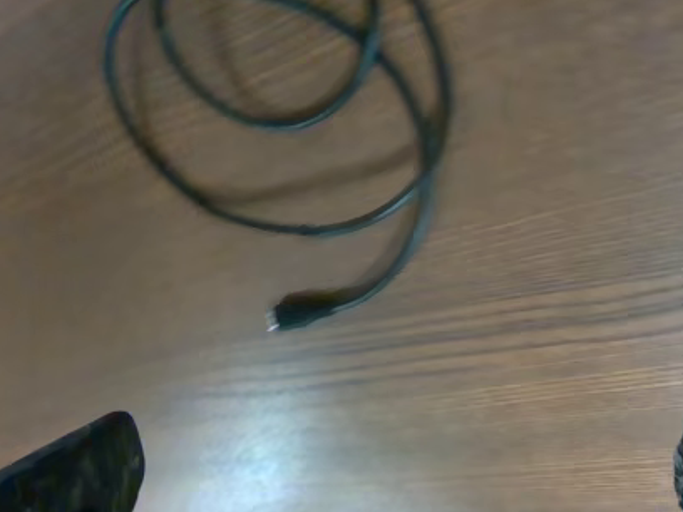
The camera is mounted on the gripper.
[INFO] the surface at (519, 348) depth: 273 mm.
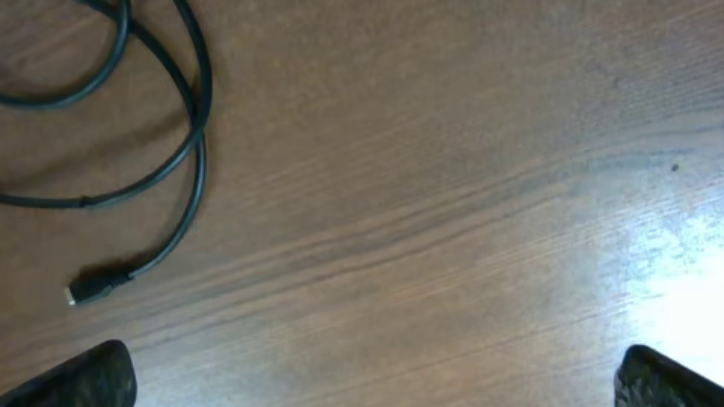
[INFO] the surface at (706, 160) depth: 243 mm.
